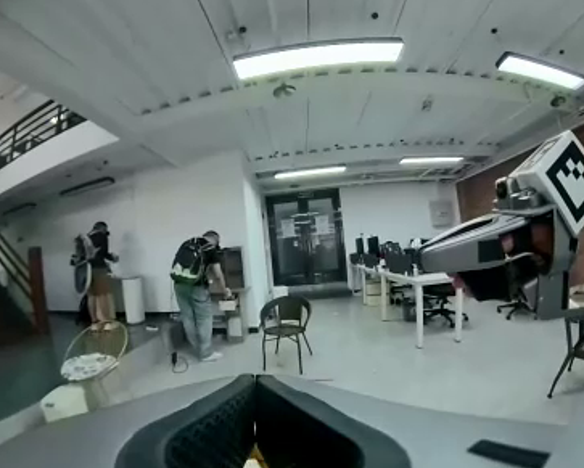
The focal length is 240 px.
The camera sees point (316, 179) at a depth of 16.9 feet.
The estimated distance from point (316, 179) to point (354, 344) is 11.4 feet.
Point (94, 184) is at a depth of 9.6 feet.
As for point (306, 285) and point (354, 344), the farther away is point (306, 285).
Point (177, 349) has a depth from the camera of 8.8 feet.
